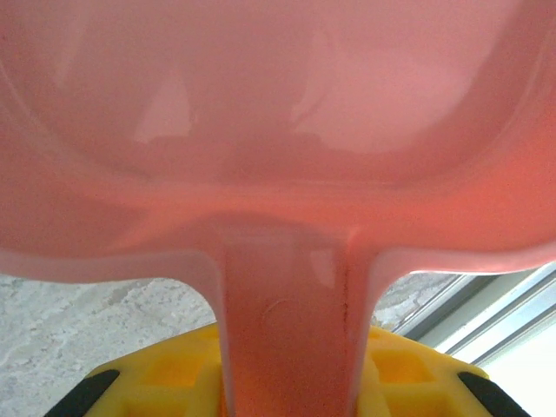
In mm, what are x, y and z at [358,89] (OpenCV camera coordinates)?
(18, -29, 81)

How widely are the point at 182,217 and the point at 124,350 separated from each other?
0.389 feet

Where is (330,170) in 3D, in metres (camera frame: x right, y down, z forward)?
(0.012, -0.010, 0.085)

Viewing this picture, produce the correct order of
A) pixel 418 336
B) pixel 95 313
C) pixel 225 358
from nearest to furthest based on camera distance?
pixel 225 358
pixel 95 313
pixel 418 336

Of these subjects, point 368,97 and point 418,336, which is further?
point 418,336

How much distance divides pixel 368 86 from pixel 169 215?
0.179 ft

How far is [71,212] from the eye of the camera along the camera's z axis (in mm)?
67

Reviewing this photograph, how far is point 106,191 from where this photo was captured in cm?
7.6

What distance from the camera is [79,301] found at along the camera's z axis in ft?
0.43

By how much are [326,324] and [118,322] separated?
0.385 feet

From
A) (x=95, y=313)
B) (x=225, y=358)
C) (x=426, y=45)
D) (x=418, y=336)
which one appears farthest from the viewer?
(x=418, y=336)

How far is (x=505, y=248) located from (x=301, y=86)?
5.4 centimetres

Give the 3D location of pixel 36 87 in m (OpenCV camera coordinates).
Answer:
(-0.057, -0.028, 0.078)

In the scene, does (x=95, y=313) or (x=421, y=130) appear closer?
(x=421, y=130)

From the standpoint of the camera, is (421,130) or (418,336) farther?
(418,336)

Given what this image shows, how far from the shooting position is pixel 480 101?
0.08 m

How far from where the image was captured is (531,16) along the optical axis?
0.08 meters

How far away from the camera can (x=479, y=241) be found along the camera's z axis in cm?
6.2

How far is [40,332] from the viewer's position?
138 millimetres

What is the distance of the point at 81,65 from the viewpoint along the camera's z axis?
0.254 feet

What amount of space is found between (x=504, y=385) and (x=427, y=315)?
10.2 cm

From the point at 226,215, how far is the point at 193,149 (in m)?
0.03

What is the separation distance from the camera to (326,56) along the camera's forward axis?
0.08 meters
